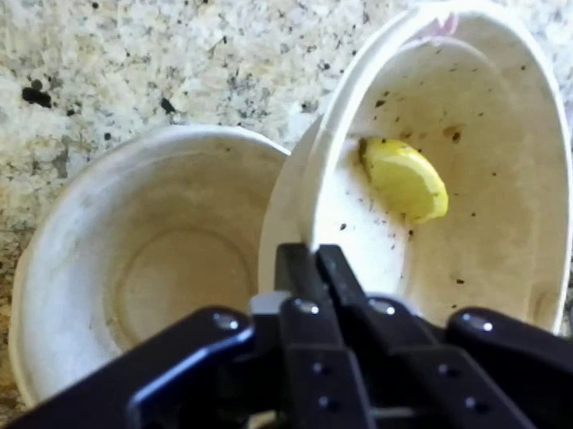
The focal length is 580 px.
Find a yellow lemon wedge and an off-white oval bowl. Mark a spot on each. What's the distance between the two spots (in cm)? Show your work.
Yellow lemon wedge: pixel (406, 182), depth ≈ 23.7 cm
Off-white oval bowl: pixel (445, 89), depth ≈ 23.0 cm
Gap in the image plane ≈ 3.9 cm
Depth gap = 23.7 - 23.0 = 0.7 cm
Distance = √(gap in the image plane² + depth gap²) = √(3.9² + 0.7²) = 4.0 cm
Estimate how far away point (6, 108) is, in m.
0.335
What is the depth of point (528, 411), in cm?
11.0
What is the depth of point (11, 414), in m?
0.353
